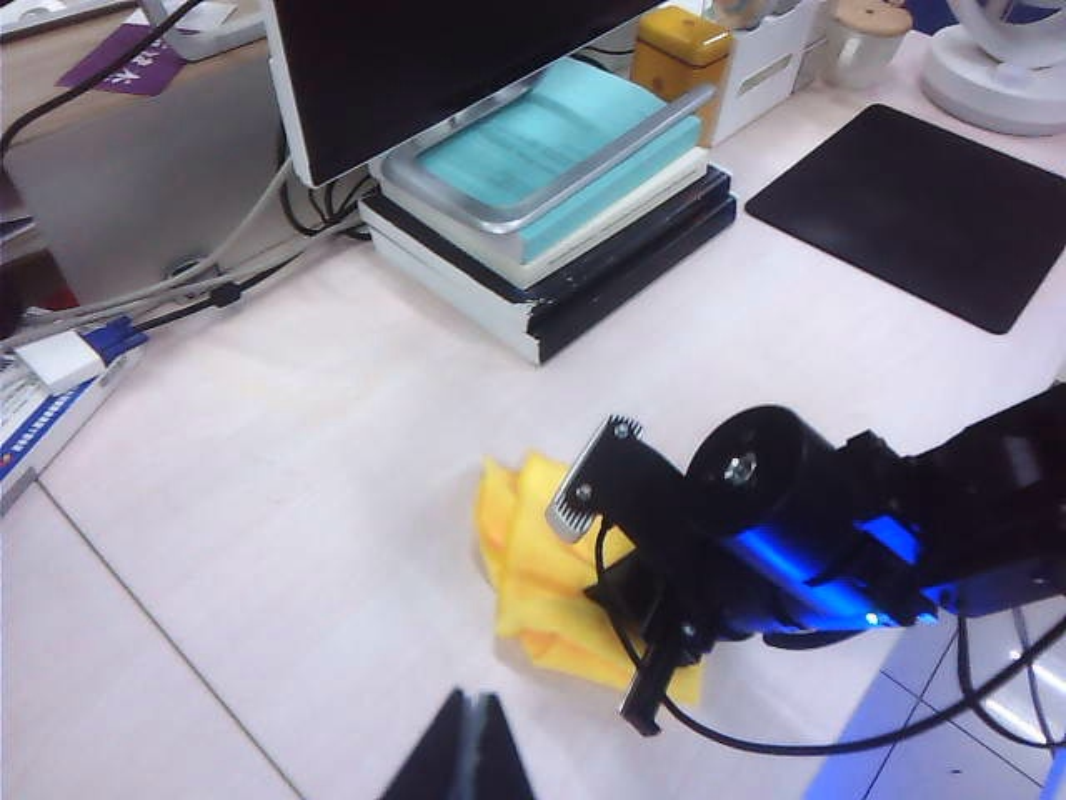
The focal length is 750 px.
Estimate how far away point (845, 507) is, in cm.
27.9
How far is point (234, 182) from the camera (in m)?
0.633
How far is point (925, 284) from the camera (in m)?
0.712
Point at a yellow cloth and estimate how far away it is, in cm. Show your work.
Pixel: (542, 574)
Opposite edges: (496, 591), (594, 562)
Size in the image = √((594 − 496)² + (591 − 562)²) = 102 px
Actual size ≈ 6.4 cm
Distance = focal length × actual size / size in the image = 750 × 6.4 / 102 = 47.1 cm
